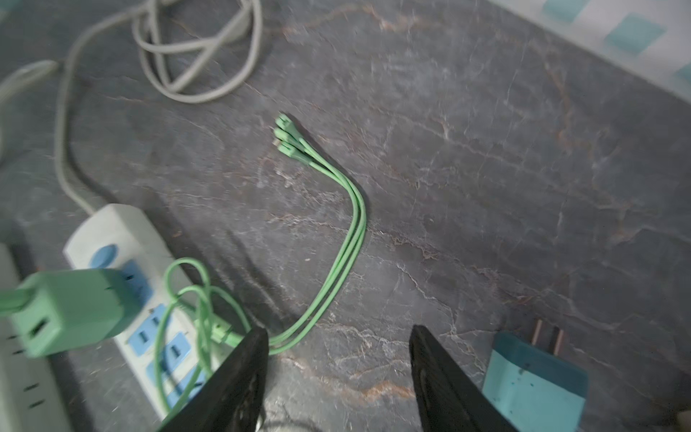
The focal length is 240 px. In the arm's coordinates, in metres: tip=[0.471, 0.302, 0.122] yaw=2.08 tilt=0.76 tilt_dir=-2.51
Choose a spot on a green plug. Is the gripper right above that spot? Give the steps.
Green plug: at (73, 308)
Where the gripper would land: (352, 314)
Offset right in the image ≈ -0.158 m
Offset up in the image ≈ 0.009 m
Image right, in the arm's axes = (cos(yaw), sin(yaw)) = (cos(2.08), sin(2.08)) = (-0.487, 0.873)
Image up, in the arm's axes = (-sin(yaw), cos(yaw)) = (-0.873, -0.487)
Move = offset right × image right + offset up × image up = -0.158 × (-0.487, 0.873) + 0.009 × (-0.873, -0.487) = (0.069, -0.142) m
New position = tip + move = (0.471, 0.302) + (0.069, -0.142) = (0.540, 0.160) m
Length of the move = √(0.069² + (-0.142)²) = 0.158 m
Lined up (within 0.02 m)? 0.158 ≥ 0.02, so no
